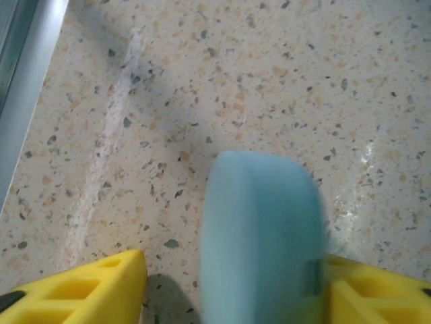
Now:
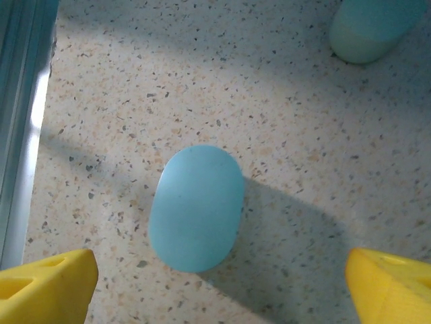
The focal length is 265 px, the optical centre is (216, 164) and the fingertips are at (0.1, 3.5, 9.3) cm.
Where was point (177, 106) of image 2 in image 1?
[294, 31]
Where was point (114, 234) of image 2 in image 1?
[145, 191]
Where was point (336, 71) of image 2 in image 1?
out of view
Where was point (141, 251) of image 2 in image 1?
[175, 227]
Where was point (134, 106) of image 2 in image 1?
[229, 3]
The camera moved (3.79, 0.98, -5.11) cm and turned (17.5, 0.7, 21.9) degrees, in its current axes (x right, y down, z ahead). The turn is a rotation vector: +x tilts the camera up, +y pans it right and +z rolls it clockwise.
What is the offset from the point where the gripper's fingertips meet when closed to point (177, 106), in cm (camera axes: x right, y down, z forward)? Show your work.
In image 1: (294, 31)
Lens distortion: small
Corrected for the turn = (294, 31) rotated by (-17.5, -0.7, -21.9) degrees = (248, 104)
Shift in x = 248 - 177 = 71 px
Pixels from centre = 248 - 216 = 32 px
Depth = (focal length * move right - pixels from centre * move ahead) / shift = (265 * 3.79 - 32 * (-5.11)) / 71 = (1004.35 - (-163.52)) / 71 = 1167.87 / 71 = 16.4 cm
Right of the camera = (x - centre x) * depth / focal length = (177 - 216) * 16.4 / 265 = -2.4 cm
Down from the camera = (y - centre y) * depth / focal length = (106 - 164) * 16.4 / 265 = -3.6 cm
From the fingertips = (right, down, depth) - fingertips = (-2.4, -3.6, 16.4) - (0.1, 3.5, 9.3) = (-2.5, -7.1, 7.1) cm
Between the fingers? no
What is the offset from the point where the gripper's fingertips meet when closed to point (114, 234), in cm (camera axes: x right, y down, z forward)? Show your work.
In image 1: (145, 191)
Lens distortion: small
Corrected for the turn = (145, 191) rotated by (-17.5, -0.7, -21.9) degrees = (168, 305)
Shift in y = 305 - 234 = 71 px
Pixels from centre = 305 - 164 = 141 px
Depth = (focal length * move down - pixels from centre * move ahead) / shift = (265 * 0.98 - 141 * (-5.11)) / 71 = (259.7 - (-720.51)) / 71 = 980.21 / 71 = 13.8 cm
Right of the camera = (x - centre x) * depth / focal length = (114 - 216) * 13.8 / 265 = -5.3 cm
Down from the camera = (y - centre y) * depth / focal length = (234 - 164) * 13.8 / 265 = 3.6 cm
From the fingertips = (right, down, depth) - fingertips = (-5.3, 3.6, 13.8) - (0.1, 3.5, 9.3) = (-5.4, 0.1, 4.5) cm
Between the fingers? no
